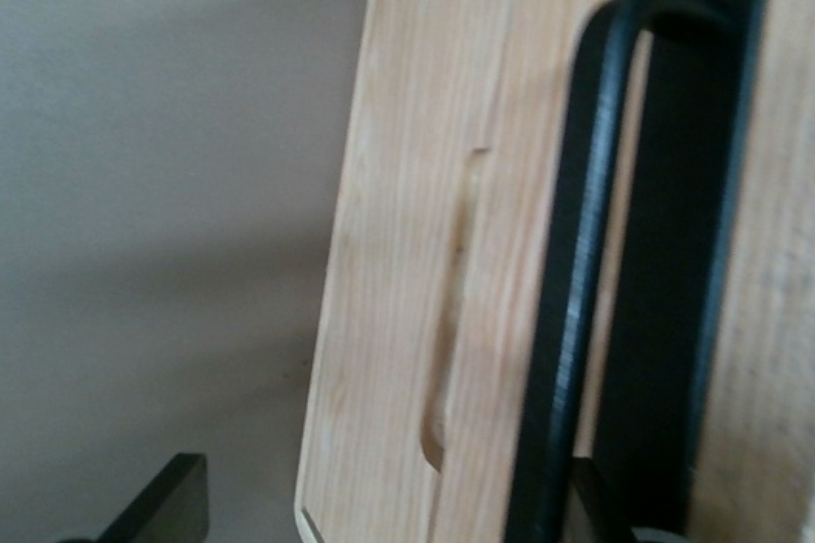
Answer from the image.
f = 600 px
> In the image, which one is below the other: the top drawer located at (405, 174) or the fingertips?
In the image, the fingertips are below the top drawer located at (405, 174).
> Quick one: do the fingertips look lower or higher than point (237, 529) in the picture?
The fingertips are higher in the picture.
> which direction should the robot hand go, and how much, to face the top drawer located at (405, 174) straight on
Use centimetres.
Slide 0.5 cm to the right and 6.4 cm up.
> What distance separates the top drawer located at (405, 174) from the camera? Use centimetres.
About 28.0 cm.
